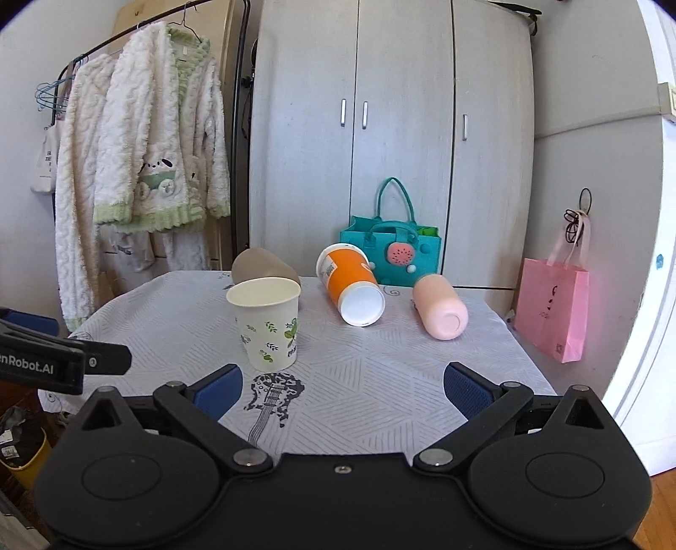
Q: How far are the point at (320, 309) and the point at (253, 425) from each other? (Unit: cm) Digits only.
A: 23.8
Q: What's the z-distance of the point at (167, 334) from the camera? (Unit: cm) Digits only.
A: 35.2
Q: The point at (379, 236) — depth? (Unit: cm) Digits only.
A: 86.9
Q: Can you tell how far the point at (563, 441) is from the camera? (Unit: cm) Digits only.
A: 5.1
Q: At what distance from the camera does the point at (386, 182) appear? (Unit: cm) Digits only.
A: 97.6
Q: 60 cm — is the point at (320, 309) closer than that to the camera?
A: Yes.
